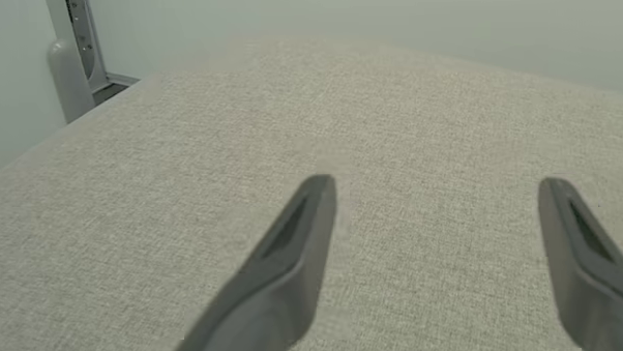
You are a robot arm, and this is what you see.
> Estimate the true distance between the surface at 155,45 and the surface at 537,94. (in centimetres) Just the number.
75.3
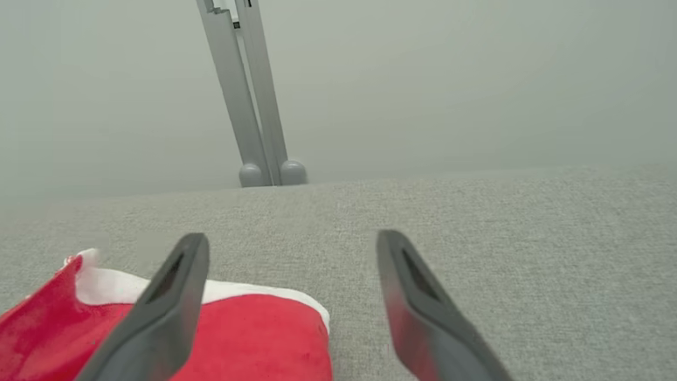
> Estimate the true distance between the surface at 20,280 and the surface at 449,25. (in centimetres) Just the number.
52.8
